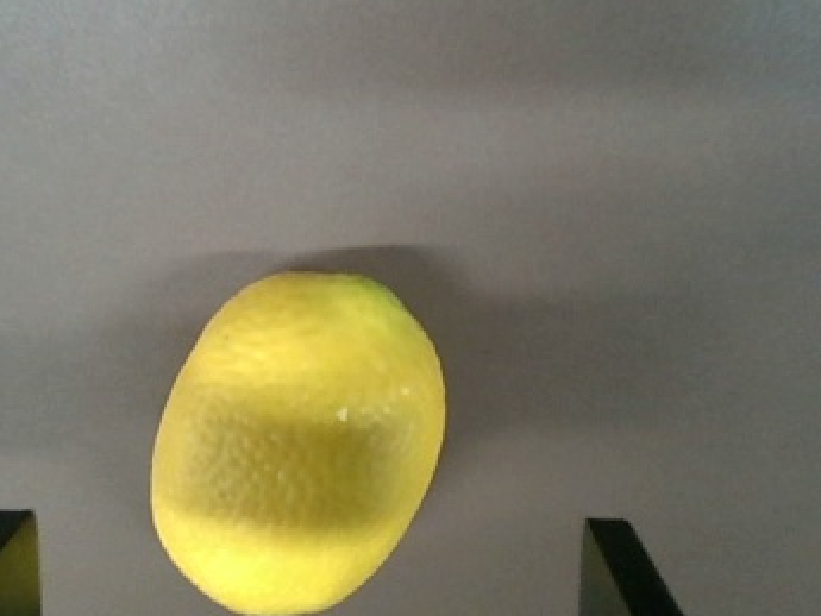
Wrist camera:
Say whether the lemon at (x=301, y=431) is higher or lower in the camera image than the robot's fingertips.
higher
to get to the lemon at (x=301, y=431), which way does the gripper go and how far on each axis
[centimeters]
left by 0.3 cm, up by 1.7 cm, forward by 2.1 cm
